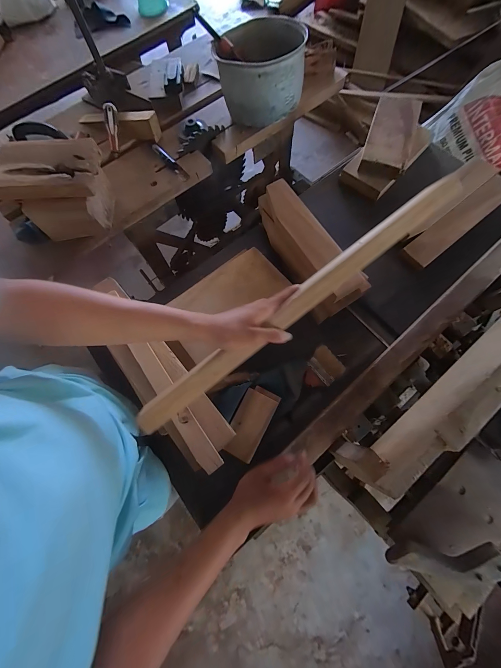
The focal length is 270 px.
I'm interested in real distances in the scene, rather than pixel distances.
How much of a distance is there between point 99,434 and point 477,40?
2.986 m

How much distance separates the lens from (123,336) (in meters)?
0.359

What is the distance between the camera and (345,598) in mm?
1111

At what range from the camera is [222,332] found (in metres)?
0.355

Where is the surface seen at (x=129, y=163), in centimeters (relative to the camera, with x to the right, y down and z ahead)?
(-33.9, -47.7, 74.5)

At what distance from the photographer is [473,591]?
1.643ft

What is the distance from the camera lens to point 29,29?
61.08 inches

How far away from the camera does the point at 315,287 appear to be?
1.302 ft

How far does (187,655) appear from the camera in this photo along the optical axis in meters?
1.061

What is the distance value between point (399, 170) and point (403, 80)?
80.63 inches

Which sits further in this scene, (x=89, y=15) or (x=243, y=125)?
(x=89, y=15)

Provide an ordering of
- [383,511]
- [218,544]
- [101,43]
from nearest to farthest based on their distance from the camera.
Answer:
[218,544]
[383,511]
[101,43]

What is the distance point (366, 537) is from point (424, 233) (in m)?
1.278

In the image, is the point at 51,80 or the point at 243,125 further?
the point at 51,80

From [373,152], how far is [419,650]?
179.9cm

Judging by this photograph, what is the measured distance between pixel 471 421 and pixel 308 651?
1.342m

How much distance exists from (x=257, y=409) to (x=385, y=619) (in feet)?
4.222

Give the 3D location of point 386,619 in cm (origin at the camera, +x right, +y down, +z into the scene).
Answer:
(56.3, 117.9, 109.9)

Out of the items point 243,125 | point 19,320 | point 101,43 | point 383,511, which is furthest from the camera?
point 101,43

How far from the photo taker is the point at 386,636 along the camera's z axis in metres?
1.081

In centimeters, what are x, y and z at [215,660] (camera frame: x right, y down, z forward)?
(-13.9, 130.3, 105.9)

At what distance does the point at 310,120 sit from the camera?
2.051m

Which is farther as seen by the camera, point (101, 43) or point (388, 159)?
point (101, 43)
